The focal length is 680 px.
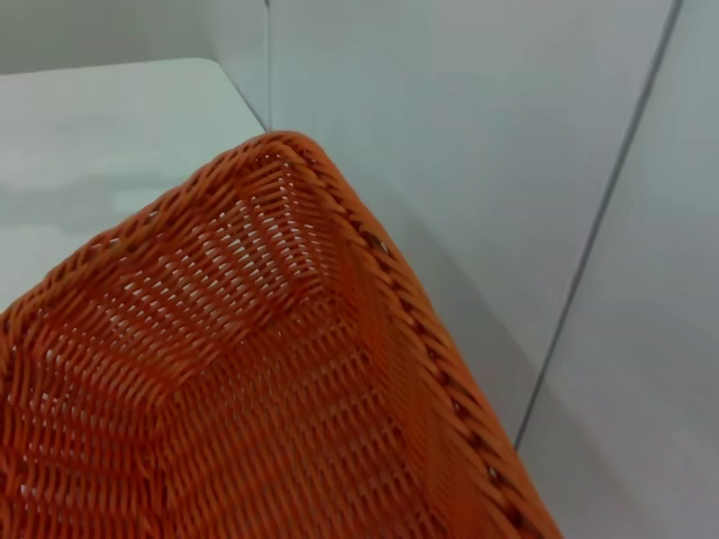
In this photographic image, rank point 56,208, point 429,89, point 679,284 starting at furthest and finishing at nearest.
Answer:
1. point 56,208
2. point 429,89
3. point 679,284

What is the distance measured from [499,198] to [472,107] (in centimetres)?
4.4

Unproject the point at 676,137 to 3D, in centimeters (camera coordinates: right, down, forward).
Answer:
(9.6, -4.1, 21.2)

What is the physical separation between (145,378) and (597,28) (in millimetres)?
317

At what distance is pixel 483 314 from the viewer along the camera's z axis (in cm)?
34.3

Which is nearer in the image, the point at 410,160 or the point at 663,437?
the point at 663,437

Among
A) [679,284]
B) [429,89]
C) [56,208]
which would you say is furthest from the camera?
[56,208]

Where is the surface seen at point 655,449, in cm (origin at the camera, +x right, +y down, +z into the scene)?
(10.5, 6.5, 25.1)

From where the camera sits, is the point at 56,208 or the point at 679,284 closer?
the point at 679,284

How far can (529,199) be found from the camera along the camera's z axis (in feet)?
0.942

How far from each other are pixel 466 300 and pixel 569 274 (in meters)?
0.088

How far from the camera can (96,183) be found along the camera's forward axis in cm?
59.4

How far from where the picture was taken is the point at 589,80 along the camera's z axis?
242mm

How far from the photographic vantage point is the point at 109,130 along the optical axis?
2.178 ft

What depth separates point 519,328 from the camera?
0.315 meters

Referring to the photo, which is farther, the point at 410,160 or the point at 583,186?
the point at 410,160

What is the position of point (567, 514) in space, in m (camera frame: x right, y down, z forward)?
(0.092, 0.112, 0.315)

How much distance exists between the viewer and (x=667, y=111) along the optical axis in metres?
0.214

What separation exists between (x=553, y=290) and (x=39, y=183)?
0.474 metres

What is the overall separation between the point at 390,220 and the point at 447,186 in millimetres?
80

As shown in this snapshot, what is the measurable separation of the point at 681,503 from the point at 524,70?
173 mm

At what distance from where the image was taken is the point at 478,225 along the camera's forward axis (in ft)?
1.081

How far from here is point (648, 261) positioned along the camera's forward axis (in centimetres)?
23.4
